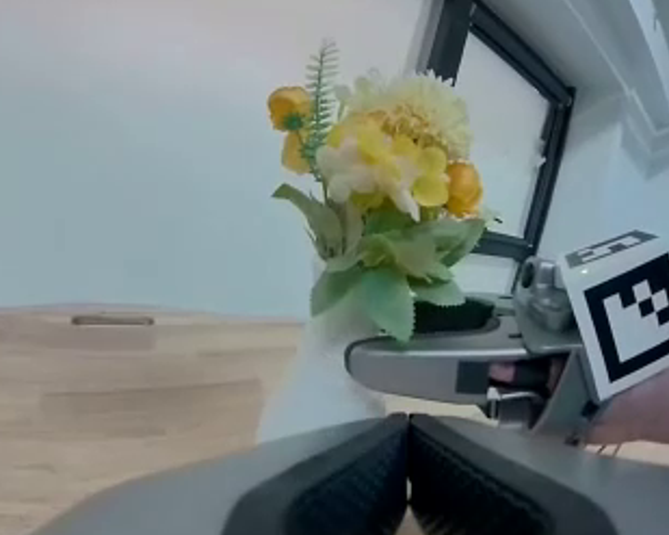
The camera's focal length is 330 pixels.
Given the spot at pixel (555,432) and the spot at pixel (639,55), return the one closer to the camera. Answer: the spot at pixel (555,432)
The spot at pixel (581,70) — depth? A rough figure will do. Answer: 984 millimetres
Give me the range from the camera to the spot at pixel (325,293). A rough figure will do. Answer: 160 millimetres
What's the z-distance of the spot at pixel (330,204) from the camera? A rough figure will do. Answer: 184 millimetres
